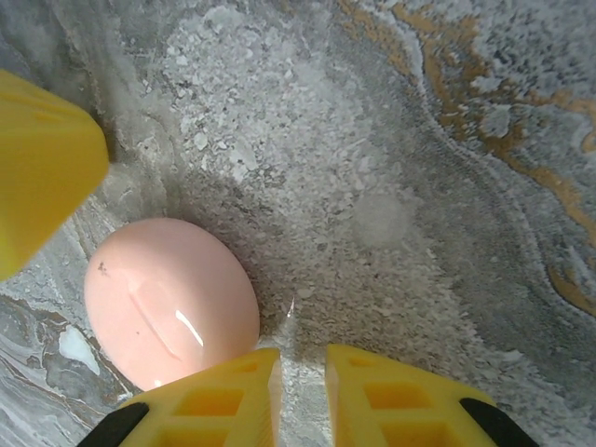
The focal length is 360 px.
<question>Length of the straight line joining the surface at (522,328) and the surface at (348,189) in meters? Leave out the unit.</question>
<answer>0.046</answer>
<question>The surface at (522,328) — depth in meters? Leave out the unit.</question>
<answer>0.073</answer>
<question>Give me the range from the camera to the pink case at (172,303). Use meters. Leave out the unit.</question>
<answer>0.078</answer>
<question>The surface at (147,351) is how far from the camera in meters? Leave out the unit.</question>
<answer>0.085</answer>
<question>I'd like to know the distance between the surface at (147,351) and the pink case at (172,303). Use meters. Leave out the unit.</question>
<answer>0.017</answer>
<question>How far away from the viewer does the surface at (345,379) sit in meters? Leave out the unit.</question>
<answer>0.071</answer>
<question>does the camera sit more than 0.03 meters from the surface at (489,98)
Yes or no?</question>
<answer>Yes.</answer>
